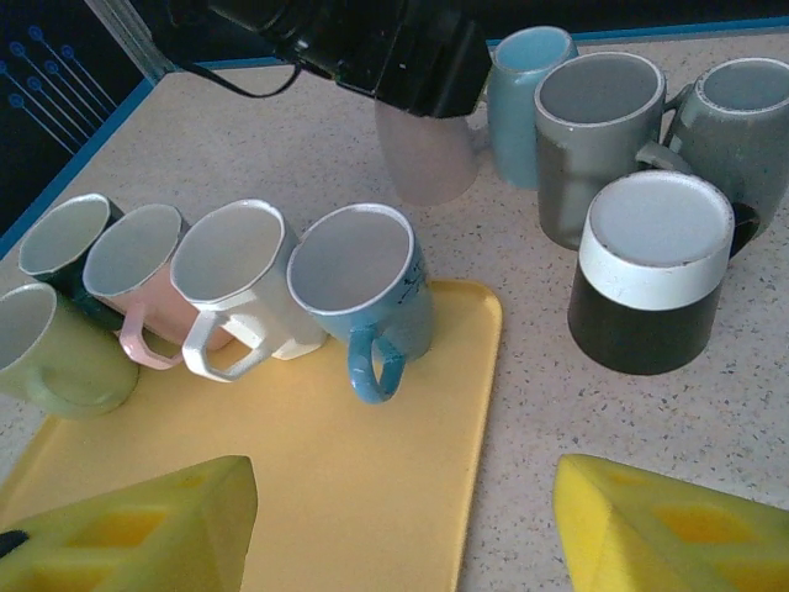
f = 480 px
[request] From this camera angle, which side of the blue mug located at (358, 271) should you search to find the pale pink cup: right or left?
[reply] left
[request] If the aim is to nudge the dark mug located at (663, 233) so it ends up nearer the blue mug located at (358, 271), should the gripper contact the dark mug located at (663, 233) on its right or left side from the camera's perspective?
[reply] right
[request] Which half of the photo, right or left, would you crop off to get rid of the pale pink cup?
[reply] left
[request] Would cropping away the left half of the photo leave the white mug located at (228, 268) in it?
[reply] no
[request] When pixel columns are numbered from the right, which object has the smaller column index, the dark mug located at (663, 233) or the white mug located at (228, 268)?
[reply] the dark mug
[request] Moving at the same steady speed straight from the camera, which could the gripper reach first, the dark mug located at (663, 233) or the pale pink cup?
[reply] the dark mug
